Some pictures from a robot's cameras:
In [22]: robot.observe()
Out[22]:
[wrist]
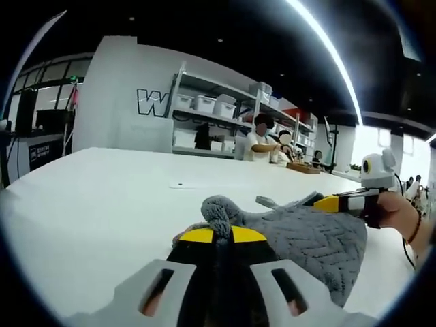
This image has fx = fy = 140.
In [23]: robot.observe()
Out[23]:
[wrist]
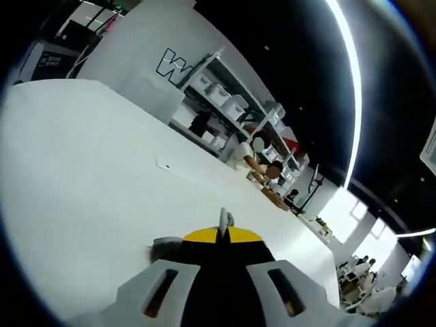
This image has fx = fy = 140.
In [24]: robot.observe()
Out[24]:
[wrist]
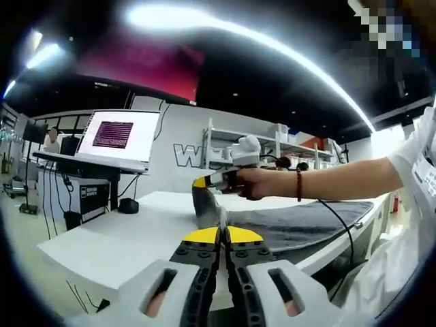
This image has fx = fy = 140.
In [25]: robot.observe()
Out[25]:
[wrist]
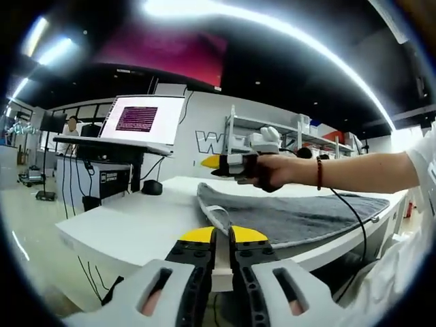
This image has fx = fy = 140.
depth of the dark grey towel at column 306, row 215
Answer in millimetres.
251 mm.
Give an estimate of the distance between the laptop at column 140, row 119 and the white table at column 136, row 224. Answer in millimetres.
It's about 452 mm.
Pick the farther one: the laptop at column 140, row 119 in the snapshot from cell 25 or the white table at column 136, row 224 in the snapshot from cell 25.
Farther: the laptop
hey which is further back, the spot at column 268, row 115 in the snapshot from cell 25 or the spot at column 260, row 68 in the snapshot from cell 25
I think the spot at column 268, row 115 in the snapshot from cell 25.
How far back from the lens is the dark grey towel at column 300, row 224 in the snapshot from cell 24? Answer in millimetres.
That's 277 mm.
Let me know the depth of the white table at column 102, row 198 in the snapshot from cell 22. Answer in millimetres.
That's 194 mm.
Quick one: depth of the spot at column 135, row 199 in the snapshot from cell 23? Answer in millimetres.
That's 173 mm.
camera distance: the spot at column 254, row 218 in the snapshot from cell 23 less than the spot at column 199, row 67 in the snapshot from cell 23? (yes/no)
Yes.
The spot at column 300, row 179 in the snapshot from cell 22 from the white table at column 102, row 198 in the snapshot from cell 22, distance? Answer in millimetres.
I'd say 891 mm.
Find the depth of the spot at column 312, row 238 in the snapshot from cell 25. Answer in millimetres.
138 mm or so.
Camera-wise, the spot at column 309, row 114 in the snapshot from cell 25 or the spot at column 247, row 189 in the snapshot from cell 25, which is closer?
The nearer one is the spot at column 247, row 189 in the snapshot from cell 25.
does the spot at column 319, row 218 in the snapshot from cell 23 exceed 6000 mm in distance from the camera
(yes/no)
No.
